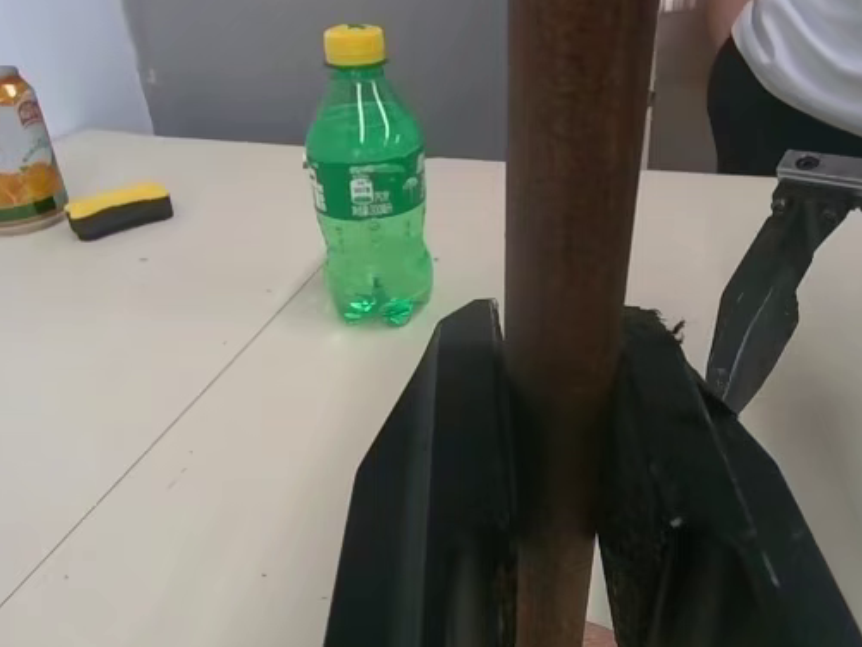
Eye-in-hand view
Query: The bottle: how long? (in centimetres) A rough figure will do. Say it as you would aloud.
Result: sixteen centimetres
Query: Measure the width of the bottle from the image. (in centimetres) A rough figure will do. Say it as you would aloud.
Result: six centimetres
Query: Could you estimate how far the bottle is from the camera? (in centimetres) A rough figure will do. Say it as you would aloud.
Result: thirty-three centimetres
